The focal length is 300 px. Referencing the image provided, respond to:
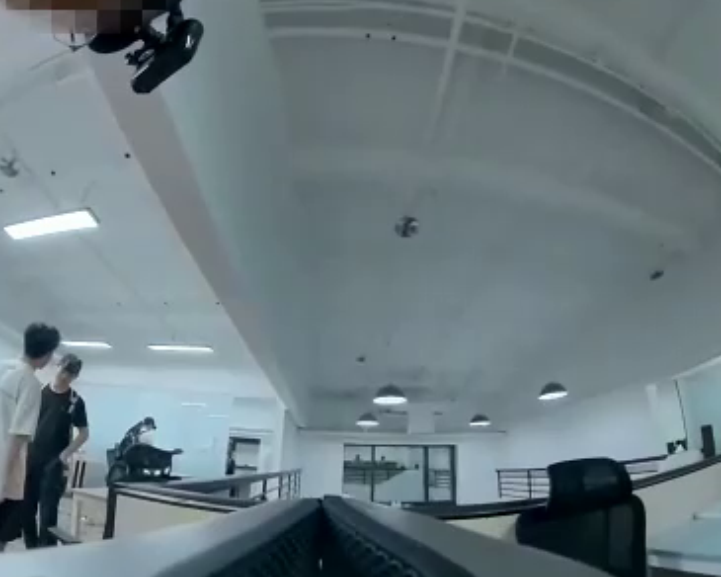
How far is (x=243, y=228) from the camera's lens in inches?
67.55

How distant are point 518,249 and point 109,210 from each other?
485.3cm

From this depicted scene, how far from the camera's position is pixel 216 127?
1228 mm

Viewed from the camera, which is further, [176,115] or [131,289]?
[131,289]

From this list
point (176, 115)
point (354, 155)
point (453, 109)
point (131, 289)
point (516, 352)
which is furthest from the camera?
point (516, 352)

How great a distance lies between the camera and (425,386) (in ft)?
21.01

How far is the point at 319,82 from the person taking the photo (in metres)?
2.08

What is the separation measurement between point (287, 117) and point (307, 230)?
1.26 m

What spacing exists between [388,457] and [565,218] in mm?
5538

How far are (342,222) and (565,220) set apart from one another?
248.1 centimetres

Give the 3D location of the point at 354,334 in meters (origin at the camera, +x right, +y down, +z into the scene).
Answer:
(-0.098, 0.806, 5.214)

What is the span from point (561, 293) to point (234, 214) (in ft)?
15.02

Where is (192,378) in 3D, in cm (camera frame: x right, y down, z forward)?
(-328.6, 166.9, 508.6)

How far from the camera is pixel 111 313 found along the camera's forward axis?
4.57 metres

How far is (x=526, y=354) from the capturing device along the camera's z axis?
574.5 centimetres

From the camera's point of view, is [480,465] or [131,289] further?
[480,465]

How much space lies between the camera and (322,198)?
9.778 feet

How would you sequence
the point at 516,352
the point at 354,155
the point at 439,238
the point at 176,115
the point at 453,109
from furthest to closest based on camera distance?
1. the point at 516,352
2. the point at 439,238
3. the point at 354,155
4. the point at 453,109
5. the point at 176,115

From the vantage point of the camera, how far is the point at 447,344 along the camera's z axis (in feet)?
18.11

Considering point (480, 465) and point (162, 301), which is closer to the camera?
point (162, 301)

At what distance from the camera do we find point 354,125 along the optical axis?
7.863 feet

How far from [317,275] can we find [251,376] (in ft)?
9.09

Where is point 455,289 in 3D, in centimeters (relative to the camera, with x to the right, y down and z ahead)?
(133.3, -1.0, 421.7)
